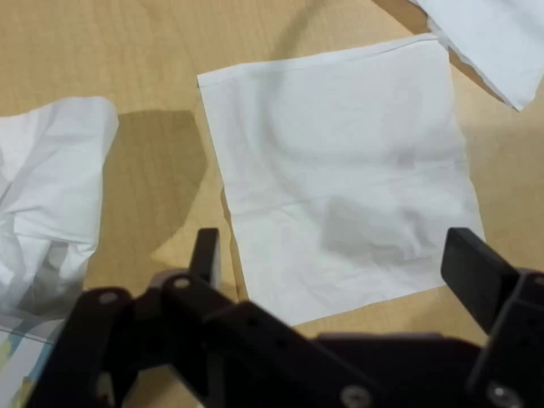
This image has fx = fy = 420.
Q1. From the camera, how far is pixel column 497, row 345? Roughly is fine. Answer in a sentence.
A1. I'd say 9 cm.

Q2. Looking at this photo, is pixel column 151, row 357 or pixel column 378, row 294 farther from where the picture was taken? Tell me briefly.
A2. Looks like pixel column 378, row 294.

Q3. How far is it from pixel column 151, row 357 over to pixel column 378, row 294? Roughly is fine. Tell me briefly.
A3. 26 cm or so.

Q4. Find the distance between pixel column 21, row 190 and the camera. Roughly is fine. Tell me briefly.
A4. 21 cm.

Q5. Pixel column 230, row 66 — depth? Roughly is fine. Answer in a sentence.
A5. Its depth is about 32 cm.

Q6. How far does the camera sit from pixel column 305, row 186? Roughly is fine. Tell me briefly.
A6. About 33 cm from the camera.

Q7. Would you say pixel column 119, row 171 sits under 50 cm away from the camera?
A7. yes

